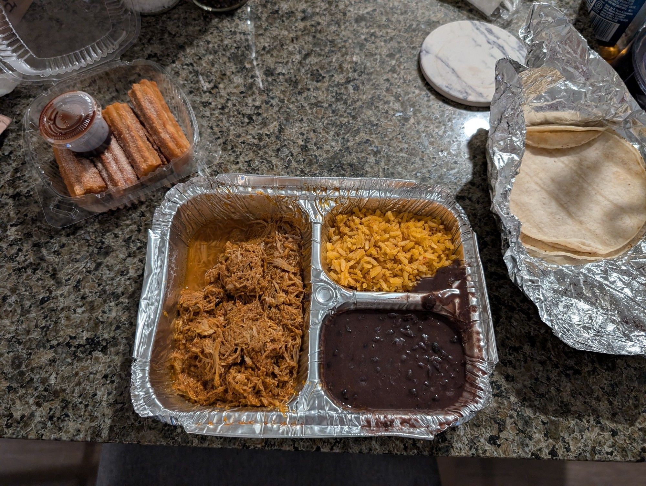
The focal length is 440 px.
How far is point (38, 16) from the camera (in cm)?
40.5
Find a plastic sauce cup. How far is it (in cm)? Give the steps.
Pixel: (75, 124)
Edges: (45, 106), (109, 144)
Span in the image = sqrt((109 - 45)^2 + (144 - 106)^2) = 74 px
True span: about 6.0 cm
Depth = focal length * true span / span in the image = 440 * 6.0 / 74 = 35.7 cm
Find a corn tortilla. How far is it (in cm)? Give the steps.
Pixel: (560, 136)
Edges: (525, 138), (604, 129)
Span in the image = sqrt((604 - 525)^2 + (138 - 129)^2) = 80 px
True span: about 7.2 cm
Depth = focal length * true span / span in the image = 440 * 7.2 / 80 = 39.6 cm
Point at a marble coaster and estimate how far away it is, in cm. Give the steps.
Pixel: (467, 60)
Edges: (421, 72), (520, 42)
Span in the image = sqrt((520 - 421)^2 + (72 - 42)^2) = 103 px
True span: about 10.8 cm
Depth = focal length * true span / span in the image = 440 * 10.8 / 103 = 46.1 cm
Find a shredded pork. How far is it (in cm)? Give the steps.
Pixel: (244, 322)
Edges: (215, 405), (279, 220)
Span in the image = sqrt((279 - 215)^2 + (405 - 220)^2) = 196 px
True span: about 14.9 cm
Depth = focal length * true span / span in the image = 440 * 14.9 / 196 = 33.4 cm
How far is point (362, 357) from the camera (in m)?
0.32
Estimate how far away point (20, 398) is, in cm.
33.0
